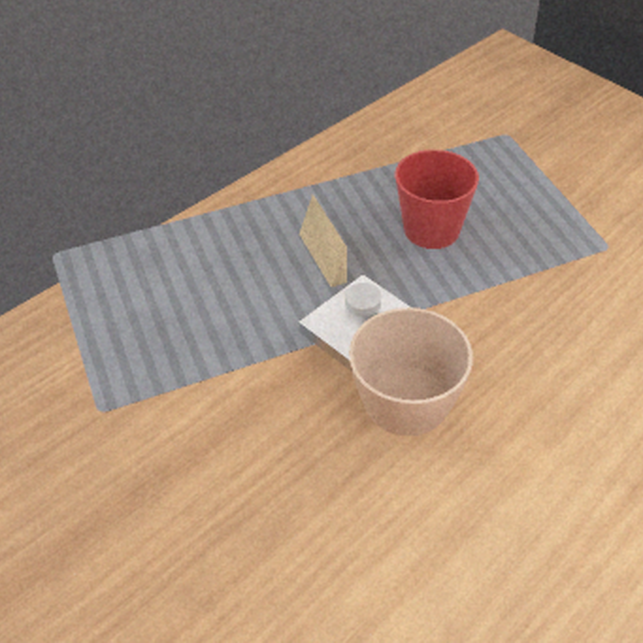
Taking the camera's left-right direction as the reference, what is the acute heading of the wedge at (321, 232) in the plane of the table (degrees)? 67°.
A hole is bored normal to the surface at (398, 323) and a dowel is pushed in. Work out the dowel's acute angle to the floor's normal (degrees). 81°.
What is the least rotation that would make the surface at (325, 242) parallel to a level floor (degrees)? 71°.
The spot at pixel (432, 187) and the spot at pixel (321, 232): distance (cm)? 14 centimetres.
